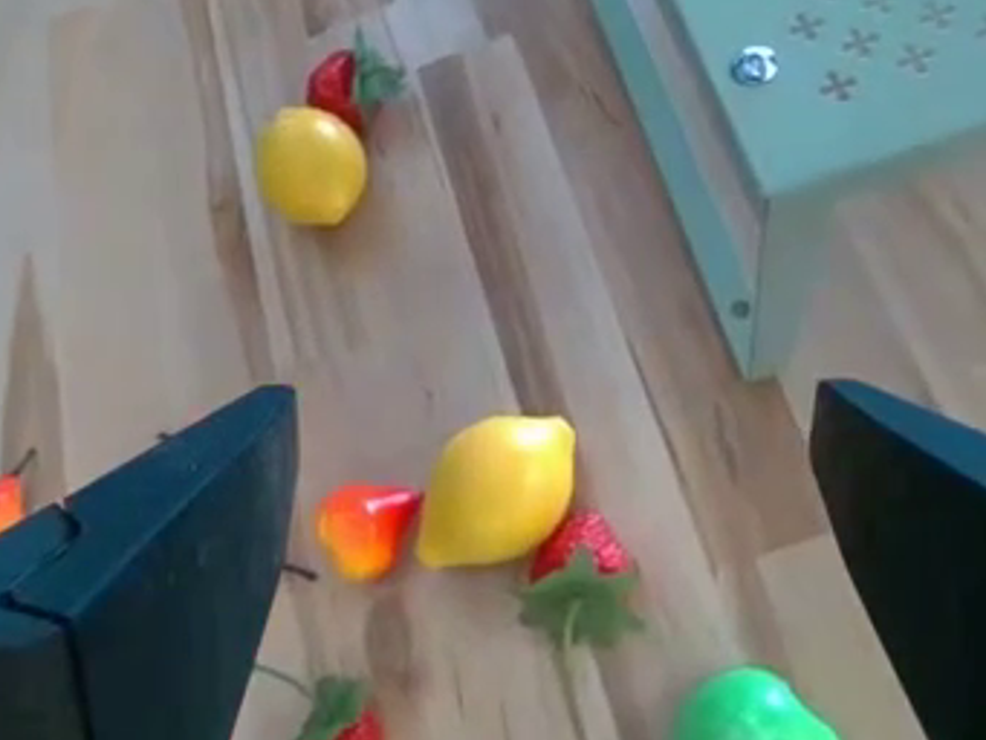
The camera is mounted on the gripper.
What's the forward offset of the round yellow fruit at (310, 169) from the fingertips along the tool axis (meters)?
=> 0.251 meters
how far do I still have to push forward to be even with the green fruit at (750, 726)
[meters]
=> 0.103 meters
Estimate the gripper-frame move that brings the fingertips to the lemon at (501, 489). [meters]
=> 0.005 meters left; 0.115 meters down; 0.150 meters forward
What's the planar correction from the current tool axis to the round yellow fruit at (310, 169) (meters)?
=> 0.077 meters left; 0.040 meters down
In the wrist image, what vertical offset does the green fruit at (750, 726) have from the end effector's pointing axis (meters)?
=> 0.162 meters down
